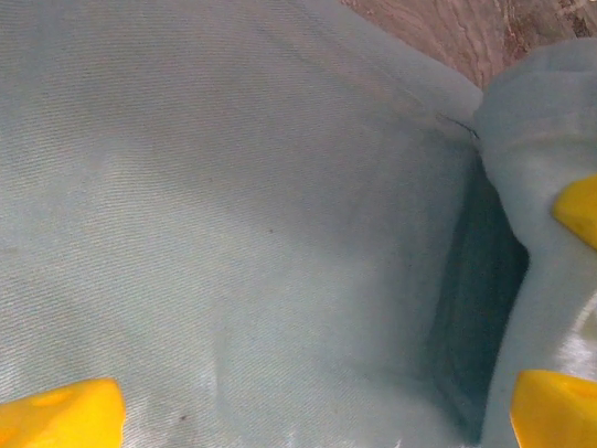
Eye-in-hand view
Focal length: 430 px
When you look at this photo, can you tell me which of the two, the spot at pixel (x=369, y=176) or the spot at pixel (x=80, y=118), is positioned farther away from the camera that took it?
the spot at pixel (x=369, y=176)

Estimate the camera's range to the spot at pixel (x=114, y=230).
186 millimetres

Depth of the spot at pixel (x=396, y=343) from the viewer?
258 millimetres

How far from the camera would you say the spot at pixel (x=415, y=343) is?
265 millimetres

Depth of the spot at pixel (x=94, y=8) from the viewer?
188 millimetres

Camera-to-spot at pixel (x=387, y=22) range?
279 millimetres

